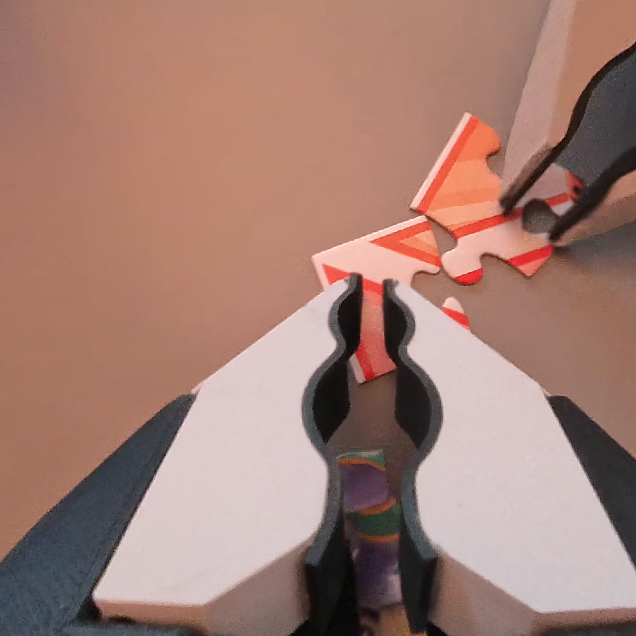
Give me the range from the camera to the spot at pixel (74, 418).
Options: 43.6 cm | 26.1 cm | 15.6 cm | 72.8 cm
15.6 cm
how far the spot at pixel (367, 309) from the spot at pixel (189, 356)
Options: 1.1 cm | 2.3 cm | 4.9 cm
4.9 cm
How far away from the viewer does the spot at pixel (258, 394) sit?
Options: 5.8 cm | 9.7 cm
9.7 cm
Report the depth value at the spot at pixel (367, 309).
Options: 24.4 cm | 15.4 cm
15.4 cm
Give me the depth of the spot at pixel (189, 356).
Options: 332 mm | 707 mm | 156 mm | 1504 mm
156 mm
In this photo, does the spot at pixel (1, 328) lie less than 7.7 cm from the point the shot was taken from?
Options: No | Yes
No
